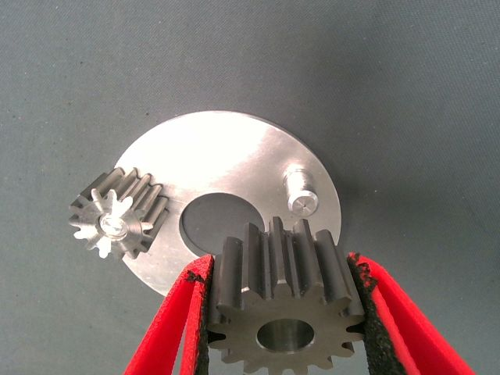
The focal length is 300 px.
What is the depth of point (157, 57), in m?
0.14
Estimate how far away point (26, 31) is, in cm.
14.1
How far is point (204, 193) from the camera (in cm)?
16.7
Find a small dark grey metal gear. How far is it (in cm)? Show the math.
Location: (285, 308)
Endpoints: (210, 292), (360, 301)
Size in the image = sqrt((360 - 210)**2 + (301 - 292)**2) = 150 px
Actual size ~ 4.0 cm
Distance from the camera = focal length * actual size / size in the image = 300 * 4.0 / 150 = 8.0 cm
